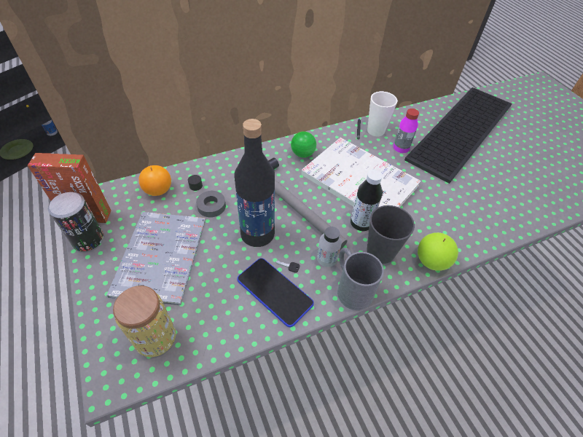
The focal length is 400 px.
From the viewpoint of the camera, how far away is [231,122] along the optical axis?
55.52 inches

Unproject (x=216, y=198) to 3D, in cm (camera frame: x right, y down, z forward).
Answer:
(-17.4, -4.7, 92.5)

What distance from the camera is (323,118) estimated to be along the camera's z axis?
5.177ft

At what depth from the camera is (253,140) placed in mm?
663

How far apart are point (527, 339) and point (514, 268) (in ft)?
1.188

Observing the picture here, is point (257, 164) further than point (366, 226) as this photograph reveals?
No

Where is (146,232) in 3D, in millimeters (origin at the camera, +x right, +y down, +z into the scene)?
(-316, 31, 866)

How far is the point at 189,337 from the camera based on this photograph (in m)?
0.734

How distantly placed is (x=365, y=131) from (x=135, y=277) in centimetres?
71.7

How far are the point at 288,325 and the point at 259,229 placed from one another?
0.201 meters

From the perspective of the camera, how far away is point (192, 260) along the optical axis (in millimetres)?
834

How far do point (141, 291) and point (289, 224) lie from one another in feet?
1.224

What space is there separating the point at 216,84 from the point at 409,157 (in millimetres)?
656

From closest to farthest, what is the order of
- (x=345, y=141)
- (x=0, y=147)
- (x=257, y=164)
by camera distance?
(x=257, y=164) < (x=345, y=141) < (x=0, y=147)

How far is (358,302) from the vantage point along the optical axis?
75.5 centimetres

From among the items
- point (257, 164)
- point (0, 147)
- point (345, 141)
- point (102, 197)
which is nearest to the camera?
point (257, 164)

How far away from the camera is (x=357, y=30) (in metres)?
1.340

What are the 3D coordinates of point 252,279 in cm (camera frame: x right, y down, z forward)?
(-7.9, 12.4, 80.6)

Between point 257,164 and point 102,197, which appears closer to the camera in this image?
point 257,164

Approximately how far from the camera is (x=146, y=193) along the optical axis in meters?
0.922

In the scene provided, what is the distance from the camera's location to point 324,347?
1641 millimetres

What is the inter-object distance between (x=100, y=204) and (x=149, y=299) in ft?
1.099

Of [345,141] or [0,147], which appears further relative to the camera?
[0,147]
